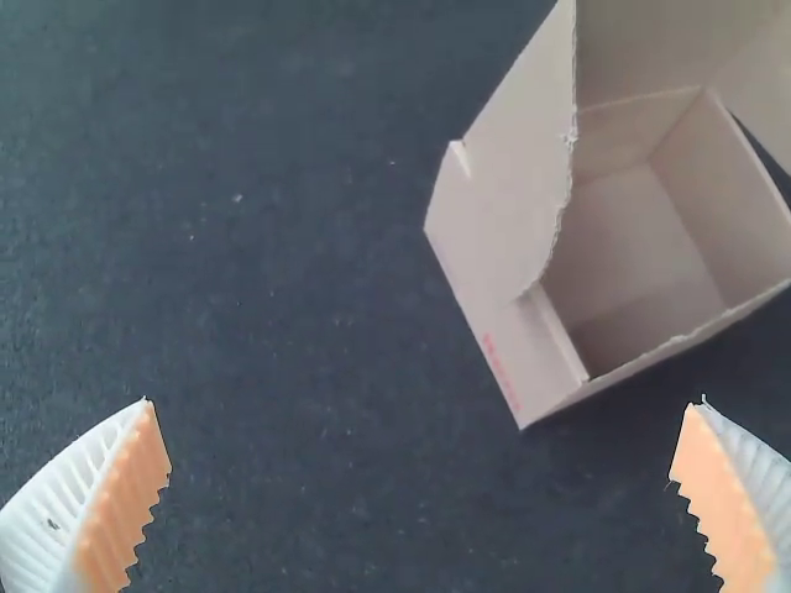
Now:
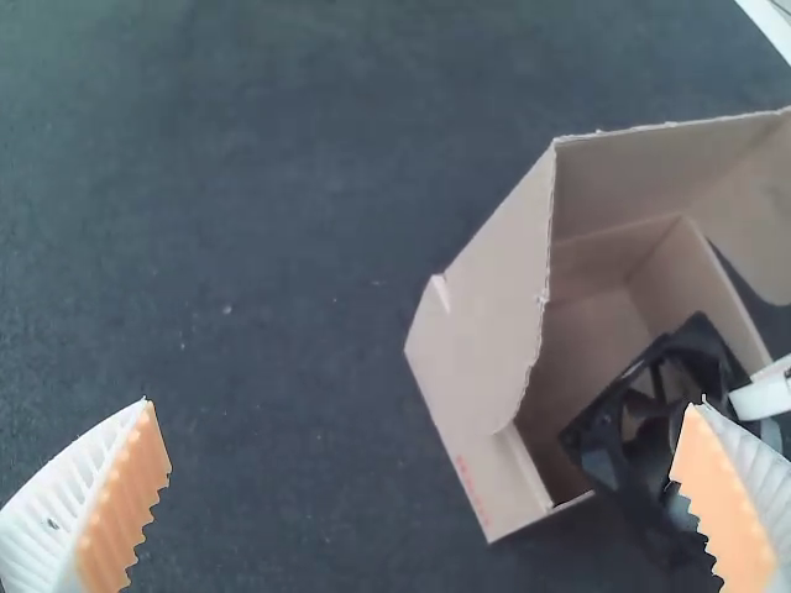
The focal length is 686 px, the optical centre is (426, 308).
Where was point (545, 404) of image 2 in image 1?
[573, 281]
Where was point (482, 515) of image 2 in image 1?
[512, 400]
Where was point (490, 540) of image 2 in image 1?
[521, 427]
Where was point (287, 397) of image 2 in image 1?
[302, 282]
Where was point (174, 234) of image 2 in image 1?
[180, 127]
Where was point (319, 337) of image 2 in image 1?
[334, 219]
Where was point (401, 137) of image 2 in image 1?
[410, 22]
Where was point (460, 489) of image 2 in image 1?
[488, 372]
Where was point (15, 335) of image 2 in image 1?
[17, 246]
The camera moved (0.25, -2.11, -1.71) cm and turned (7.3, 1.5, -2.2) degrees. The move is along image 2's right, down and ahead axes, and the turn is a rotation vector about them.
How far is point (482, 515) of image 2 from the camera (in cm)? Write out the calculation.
Match in image 1: (512, 400)
Lens distortion: too large to triangulate
Depth by eye ~ 36.5 cm
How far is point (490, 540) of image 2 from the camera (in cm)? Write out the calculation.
Match in image 1: (521, 427)
Lens distortion: too large to triangulate
Depth by eye ~ 36.6 cm
